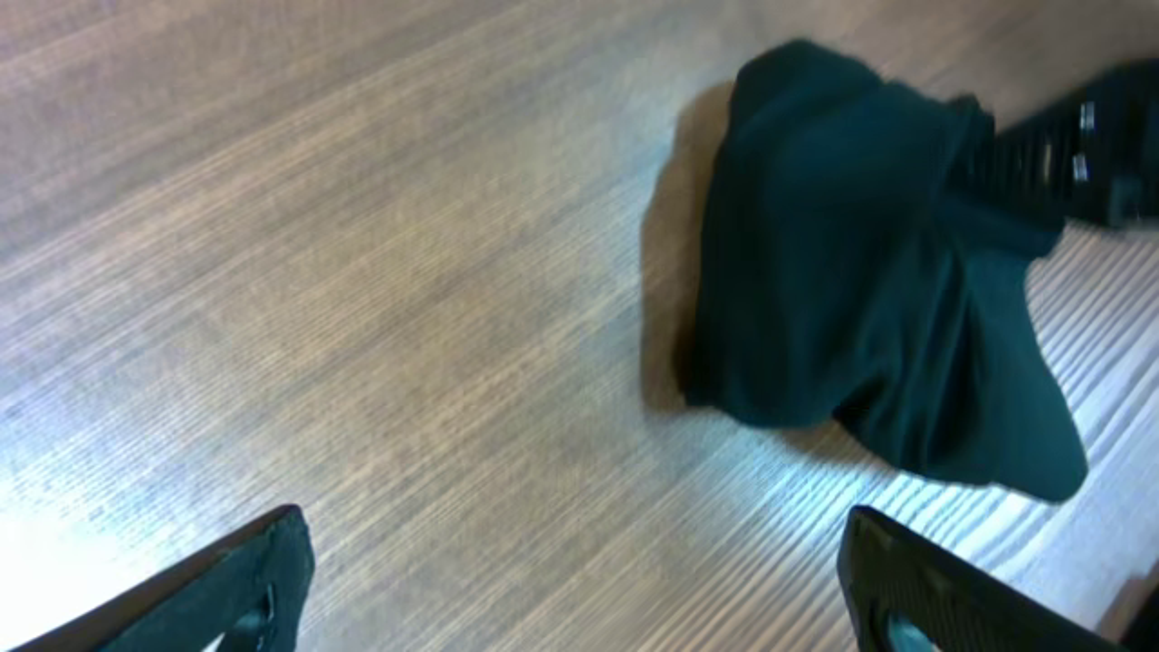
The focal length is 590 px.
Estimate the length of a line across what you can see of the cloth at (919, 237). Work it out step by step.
True span ≈ 17.5 cm
Endpoints: (867, 449), (954, 102)
Span in the image = √((954 - 867)² + (449 - 102)²) = 358 px
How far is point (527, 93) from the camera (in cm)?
27.9
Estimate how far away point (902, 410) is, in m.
0.270
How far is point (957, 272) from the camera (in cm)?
26.7
